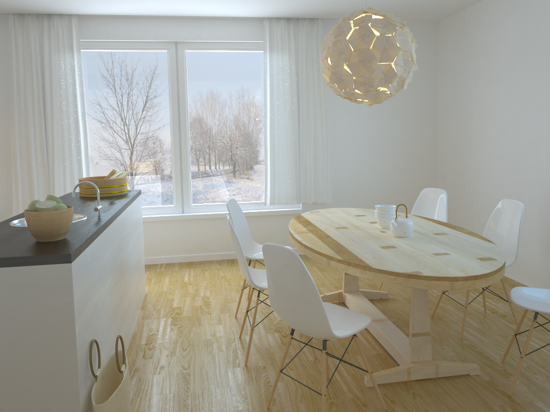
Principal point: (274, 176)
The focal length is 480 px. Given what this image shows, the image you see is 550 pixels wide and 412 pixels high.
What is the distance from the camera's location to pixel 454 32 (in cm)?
530

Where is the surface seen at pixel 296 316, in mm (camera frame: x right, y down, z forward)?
(99, 655, 2219)

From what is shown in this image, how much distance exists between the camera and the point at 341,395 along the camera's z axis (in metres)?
2.55

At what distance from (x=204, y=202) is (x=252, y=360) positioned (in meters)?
2.72

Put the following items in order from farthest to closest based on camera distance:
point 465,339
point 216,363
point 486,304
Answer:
point 486,304
point 465,339
point 216,363

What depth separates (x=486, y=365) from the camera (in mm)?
2843

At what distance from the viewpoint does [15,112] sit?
16.1ft

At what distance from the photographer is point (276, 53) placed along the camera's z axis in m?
5.30

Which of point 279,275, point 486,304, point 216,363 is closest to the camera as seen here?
point 279,275

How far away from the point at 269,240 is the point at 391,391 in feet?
10.1

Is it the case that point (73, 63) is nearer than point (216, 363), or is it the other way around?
point (216, 363)

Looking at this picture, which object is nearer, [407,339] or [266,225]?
[407,339]

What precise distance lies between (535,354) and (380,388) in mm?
1102

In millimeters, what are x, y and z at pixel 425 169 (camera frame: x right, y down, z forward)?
(1823, -83, 5773)

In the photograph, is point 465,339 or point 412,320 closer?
point 412,320

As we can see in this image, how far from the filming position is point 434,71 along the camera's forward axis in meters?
5.69

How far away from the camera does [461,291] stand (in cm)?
418

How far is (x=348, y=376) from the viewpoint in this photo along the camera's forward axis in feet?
9.02

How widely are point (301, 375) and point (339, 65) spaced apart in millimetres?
1893

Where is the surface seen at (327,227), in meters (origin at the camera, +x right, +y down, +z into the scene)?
(0.38, 0.37, 3.44)

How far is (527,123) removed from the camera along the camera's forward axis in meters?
4.19

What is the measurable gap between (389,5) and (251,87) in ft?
5.62

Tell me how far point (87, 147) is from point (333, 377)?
3.64 m
